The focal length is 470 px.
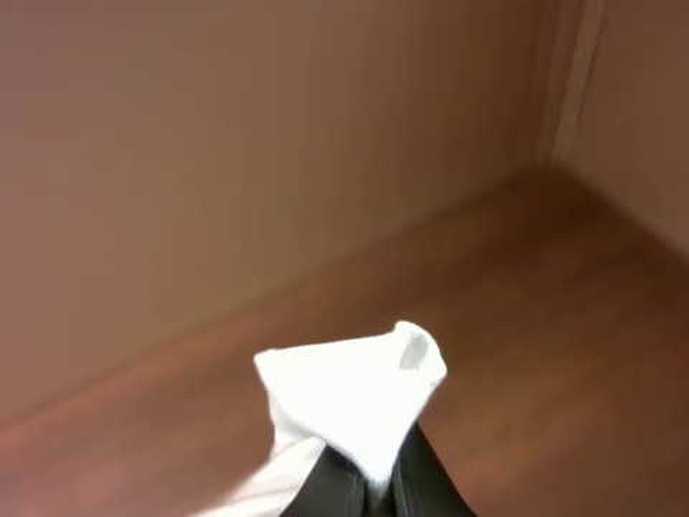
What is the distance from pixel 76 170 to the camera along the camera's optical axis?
0.488 m

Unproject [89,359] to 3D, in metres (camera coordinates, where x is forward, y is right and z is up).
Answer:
(0.668, -0.346, -0.139)

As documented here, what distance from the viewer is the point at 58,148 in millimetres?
468

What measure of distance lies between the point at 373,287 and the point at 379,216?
0.353 feet

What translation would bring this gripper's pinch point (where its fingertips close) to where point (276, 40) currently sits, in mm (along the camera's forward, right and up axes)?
(375, -75, 251)

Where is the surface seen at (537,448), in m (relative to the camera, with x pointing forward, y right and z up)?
(0.490, 0.211, -0.208)

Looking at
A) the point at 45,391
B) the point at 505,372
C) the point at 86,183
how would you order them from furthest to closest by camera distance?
the point at 45,391 → the point at 505,372 → the point at 86,183

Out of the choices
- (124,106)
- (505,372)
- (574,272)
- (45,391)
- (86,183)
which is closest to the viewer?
(124,106)

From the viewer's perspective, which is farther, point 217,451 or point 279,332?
point 279,332

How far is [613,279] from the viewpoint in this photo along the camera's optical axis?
602 millimetres

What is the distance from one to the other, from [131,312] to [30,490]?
0.251 metres

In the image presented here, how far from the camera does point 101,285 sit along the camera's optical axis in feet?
1.948

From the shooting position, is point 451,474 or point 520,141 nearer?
point 451,474

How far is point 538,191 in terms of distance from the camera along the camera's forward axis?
747 mm

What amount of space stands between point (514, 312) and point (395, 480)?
59.0cm

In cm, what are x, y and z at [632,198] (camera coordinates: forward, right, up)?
(65.0, 42.6, 8.8)

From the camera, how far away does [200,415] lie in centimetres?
63.1

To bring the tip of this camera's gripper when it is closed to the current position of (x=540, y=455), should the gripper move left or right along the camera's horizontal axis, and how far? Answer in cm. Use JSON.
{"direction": "right", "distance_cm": 20.3}

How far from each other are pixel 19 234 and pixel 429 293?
19.39 inches

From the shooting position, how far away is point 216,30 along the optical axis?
0.444m

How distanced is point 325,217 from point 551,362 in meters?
0.350

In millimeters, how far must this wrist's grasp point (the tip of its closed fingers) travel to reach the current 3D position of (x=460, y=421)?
483

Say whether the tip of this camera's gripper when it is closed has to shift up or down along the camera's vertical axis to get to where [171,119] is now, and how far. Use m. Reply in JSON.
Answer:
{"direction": "up", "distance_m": 0.175}

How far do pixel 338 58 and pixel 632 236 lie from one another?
48.3 centimetres

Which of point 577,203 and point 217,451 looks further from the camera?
point 577,203

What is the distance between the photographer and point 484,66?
0.578m

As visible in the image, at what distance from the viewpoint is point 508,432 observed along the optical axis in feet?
1.674
